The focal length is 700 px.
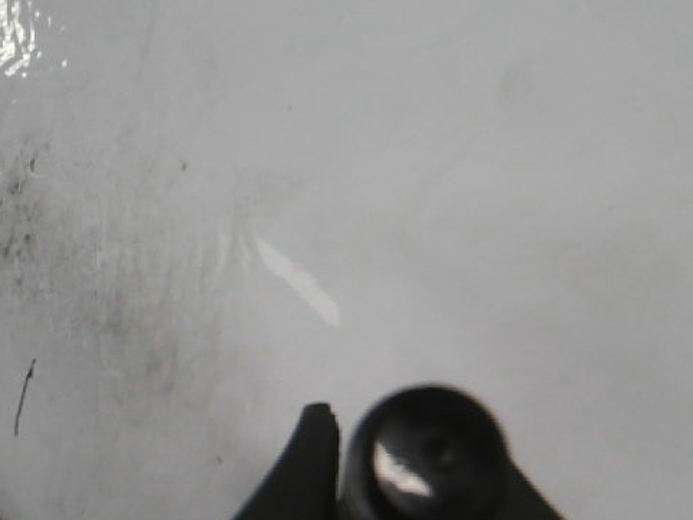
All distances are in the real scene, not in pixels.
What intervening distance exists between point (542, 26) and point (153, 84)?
0.459 ft

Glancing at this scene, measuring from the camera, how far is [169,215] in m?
0.24

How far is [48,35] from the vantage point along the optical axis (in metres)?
0.29

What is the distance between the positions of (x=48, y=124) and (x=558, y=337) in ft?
0.69

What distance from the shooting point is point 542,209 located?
7.27 inches

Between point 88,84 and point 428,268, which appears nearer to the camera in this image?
point 428,268

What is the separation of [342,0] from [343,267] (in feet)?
0.30

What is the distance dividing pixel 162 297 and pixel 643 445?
0.495ft

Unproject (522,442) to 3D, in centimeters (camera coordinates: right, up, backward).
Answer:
(4.3, -4.5, -17.2)

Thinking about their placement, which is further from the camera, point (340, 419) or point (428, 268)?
point (428, 268)

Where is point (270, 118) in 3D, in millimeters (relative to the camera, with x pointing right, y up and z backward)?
(-25, 46, -233)

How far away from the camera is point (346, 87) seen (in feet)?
0.73

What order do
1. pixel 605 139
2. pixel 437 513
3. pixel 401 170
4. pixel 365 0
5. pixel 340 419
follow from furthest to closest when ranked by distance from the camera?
1. pixel 365 0
2. pixel 401 170
3. pixel 605 139
4. pixel 340 419
5. pixel 437 513

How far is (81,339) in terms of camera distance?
0.24 m

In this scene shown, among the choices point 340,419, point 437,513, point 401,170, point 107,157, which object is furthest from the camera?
point 107,157

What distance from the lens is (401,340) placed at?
193 mm

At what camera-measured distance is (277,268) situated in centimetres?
21.7

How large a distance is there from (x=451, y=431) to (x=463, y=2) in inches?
6.90

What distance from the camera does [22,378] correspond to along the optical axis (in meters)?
0.25

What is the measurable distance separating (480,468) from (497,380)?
118mm

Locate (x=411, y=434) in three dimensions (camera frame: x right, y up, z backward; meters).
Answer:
(0.006, -0.016, -0.065)

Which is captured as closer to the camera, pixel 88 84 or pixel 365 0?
pixel 365 0

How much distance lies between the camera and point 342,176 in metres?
0.21
